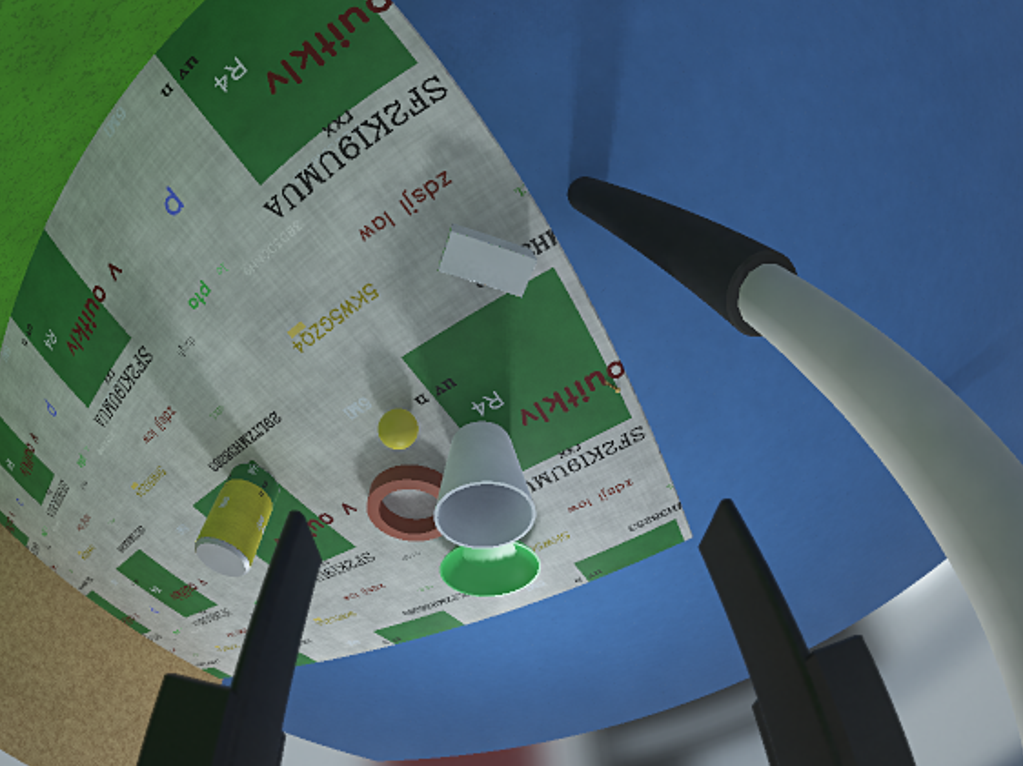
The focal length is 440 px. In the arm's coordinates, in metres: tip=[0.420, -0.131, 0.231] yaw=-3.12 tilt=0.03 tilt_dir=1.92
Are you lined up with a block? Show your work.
Block: at (486, 261)
Spot straight below the gripper: (481, 252)
Error right in the picture ≈ 0.005 m
Error up in the picture ≈ -0.006 m
Picture right, in the arm's axes = (cos(yaw), sin(yaw)) = (cos(-3.12), sin(-3.12)) = (-1.000, -0.022)
Picture up, in the arm's axes = (-sin(yaw), cos(yaw)) = (0.022, -1.000)
Move = error right · picture right + error up · picture up = 0.005 · (-1.000, -0.022) + (-0.006) · (0.022, -1.000) = (-0.005, 0.006) m
Goal = tip + move = (0.420, -0.131) + (-0.005, 0.006) = (0.415, -0.125) m
Distance to move = √((-0.005)² + 0.006²) = 0.008 m
Lined up (within 0.02 m)? 0.008 < 0.02, so yes
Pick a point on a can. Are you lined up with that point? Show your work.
Can: at (237, 521)
Spot straight below the gripper: (481, 252)
Error right in the picture ≈ -0.255 m
Error up in the picture ≈ -0.235 m
Picture right, in the arm's axes = (cos(yaw), sin(yaw)) = (cos(-3.12), sin(-3.12)) = (-1.000, -0.022)
Picture up, in the arm's axes = (-sin(yaw), cos(yaw)) = (0.022, -1.000)
Move = error right · picture right + error up · picture up = -0.255 · (-1.000, -0.022) + (-0.235) · (0.022, -1.000) = (0.250, 0.241) m
Goal = tip + move = (0.420, -0.131) + (0.250, 0.241) = (0.670, 0.110) m
Distance to move = √(0.250² + 0.241²) = 0.347 m
Lined up (within 0.02 m)? 0.347 ≥ 0.02, so no
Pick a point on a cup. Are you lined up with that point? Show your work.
Cup: at (483, 504)
Spot straight below the gripper: (481, 252)
Error right in the picture ≈ 0.002 m
Error up in the picture ≈ -0.246 m
Picture right, in the arm's axes = (cos(yaw), sin(yaw)) = (cos(-3.12), sin(-3.12)) = (-1.000, -0.022)
Picture up, in the arm's axes = (-sin(yaw), cos(yaw)) = (0.022, -1.000)
Move = error right · picture right + error up · picture up = 0.002 · (-1.000, -0.022) + (-0.246) · (0.022, -1.000) = (-0.007, 0.246) m
Goal = tip + move = (0.420, -0.131) + (-0.007, 0.246) = (0.413, 0.115) m
Distance to move = √((-0.007)² + 0.246²) = 0.246 m
Lined up (within 0.02 m)? 0.246 ≥ 0.02, so no
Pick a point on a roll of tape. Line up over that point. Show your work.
Roll of tape: at (394, 521)
Spot straight below the gripper: (481, 252)
Error right in the picture ≈ -0.105 m
Error up in the picture ≈ -0.316 m
Picture right, in the arm's axes = (cos(yaw), sin(yaw)) = (cos(-3.12), sin(-3.12)) = (-1.000, -0.022)
Picture up, in the arm's axes = (-sin(yaw), cos(yaw)) = (0.022, -1.000)
Move = error right · picture right + error up · picture up = -0.105 · (-1.000, -0.022) + (-0.316) · (0.022, -1.000) = (0.098, 0.318) m
Goal = tip + move = (0.420, -0.131) + (0.098, 0.318) = (0.518, 0.187) m
Distance to move = √(0.098² + 0.318²) = 0.333 m
Lined up already (within 0.02 m)? 0.333 ≥ 0.02, so no
